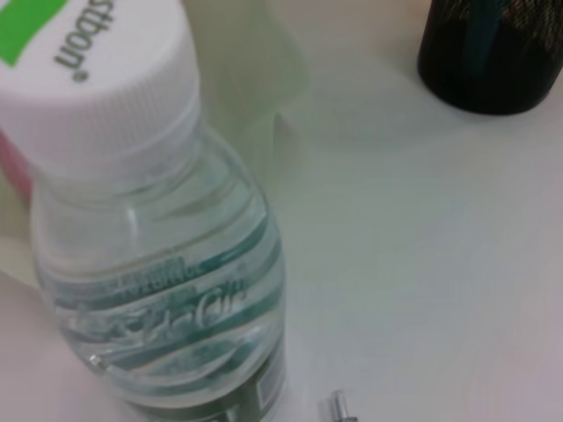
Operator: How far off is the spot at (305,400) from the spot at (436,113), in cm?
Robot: 18.0
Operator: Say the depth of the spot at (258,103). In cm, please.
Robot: 31.2
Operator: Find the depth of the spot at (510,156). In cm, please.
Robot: 29.2
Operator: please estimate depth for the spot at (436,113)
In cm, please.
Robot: 31.1
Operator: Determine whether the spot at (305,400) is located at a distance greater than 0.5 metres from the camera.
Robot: no
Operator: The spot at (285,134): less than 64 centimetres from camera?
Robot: yes
